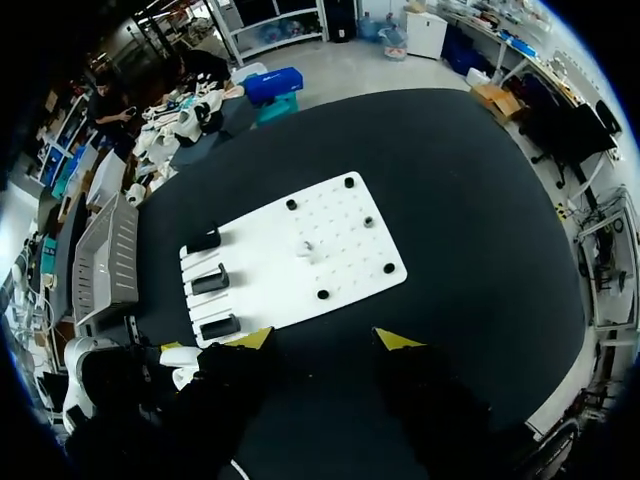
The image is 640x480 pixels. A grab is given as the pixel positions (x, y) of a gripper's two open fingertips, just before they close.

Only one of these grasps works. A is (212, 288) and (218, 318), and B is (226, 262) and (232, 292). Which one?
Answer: B

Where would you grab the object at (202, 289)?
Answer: [[214, 269], [221, 298]]

